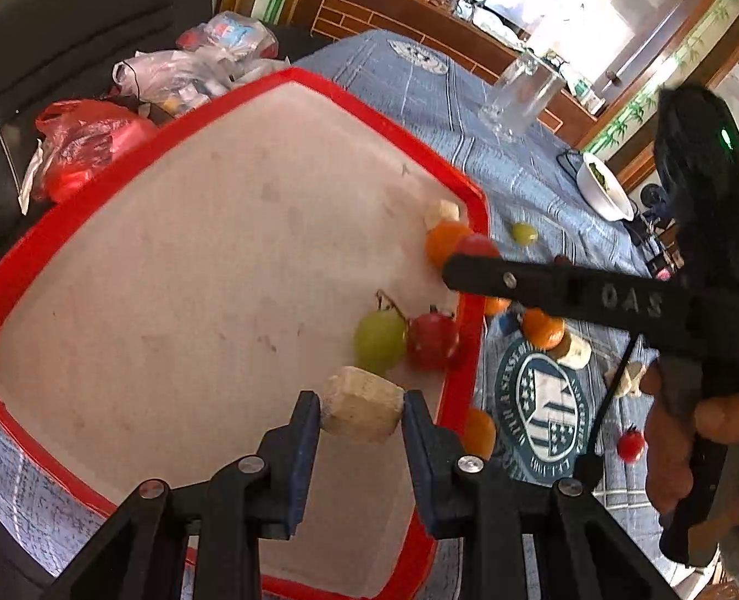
(1) Which one's nearer, the spot at pixel [465, 339] or the spot at pixel [356, 424]?
A. the spot at pixel [465, 339]
B. the spot at pixel [356, 424]
Solution: B
(2) Which lies at a shorter distance from the camera: the spot at pixel [547, 458] or the spot at pixel [570, 203]?
A. the spot at pixel [570, 203]
B. the spot at pixel [547, 458]
Solution: B
(3) Kindly provide the distance between the spot at pixel [103, 109] and the spot at pixel [475, 368].
A. 685.4 centimeters
B. 147.5 centimeters
C. 68.4 centimeters
D. 318.0 centimeters
Solution: C
